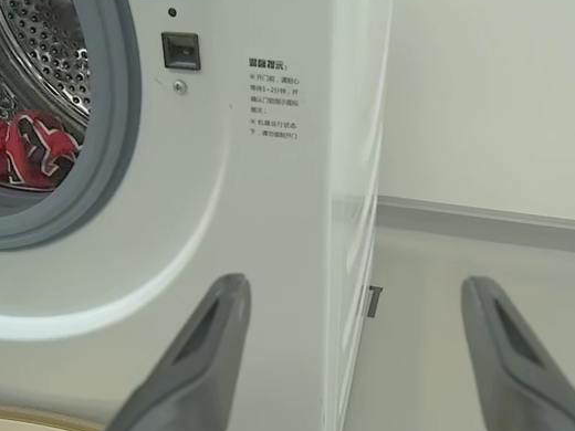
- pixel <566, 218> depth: 92.8 centimeters
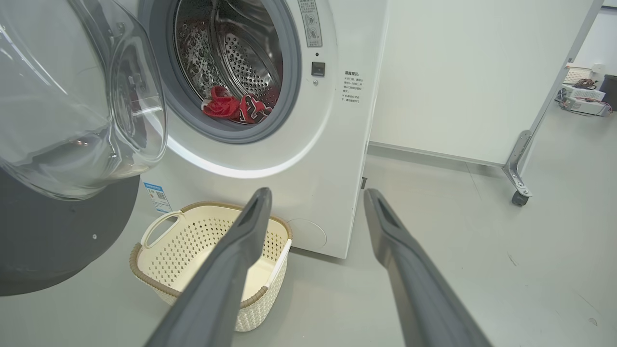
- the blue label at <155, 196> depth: 64.8 centimeters
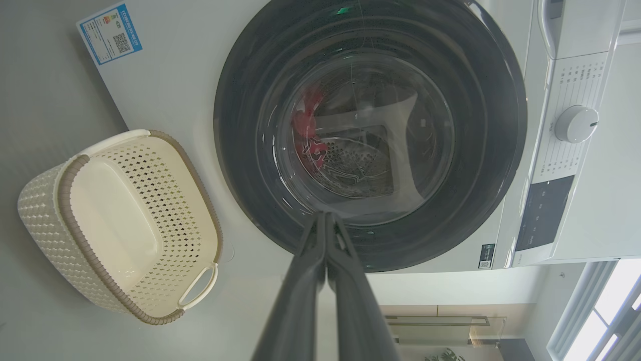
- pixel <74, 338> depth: 35.3 centimeters
